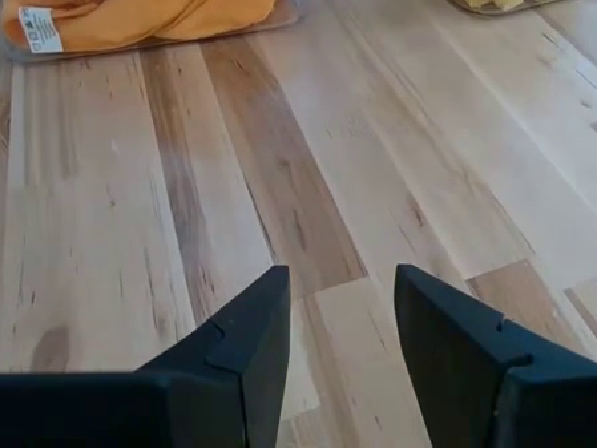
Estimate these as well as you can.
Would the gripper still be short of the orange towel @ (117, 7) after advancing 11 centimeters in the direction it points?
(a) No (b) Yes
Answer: b
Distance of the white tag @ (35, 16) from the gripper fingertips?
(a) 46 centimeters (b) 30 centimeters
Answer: b
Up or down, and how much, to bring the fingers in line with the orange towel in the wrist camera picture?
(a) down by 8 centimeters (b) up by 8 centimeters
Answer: b
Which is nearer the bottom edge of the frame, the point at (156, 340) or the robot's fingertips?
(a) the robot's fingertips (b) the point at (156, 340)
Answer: b
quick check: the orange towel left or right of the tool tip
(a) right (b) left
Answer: b
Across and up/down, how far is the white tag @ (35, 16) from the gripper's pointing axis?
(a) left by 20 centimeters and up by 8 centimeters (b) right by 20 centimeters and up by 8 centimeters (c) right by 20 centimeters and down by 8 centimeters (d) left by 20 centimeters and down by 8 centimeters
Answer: a
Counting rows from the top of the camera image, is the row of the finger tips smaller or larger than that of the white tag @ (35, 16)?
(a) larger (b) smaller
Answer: a
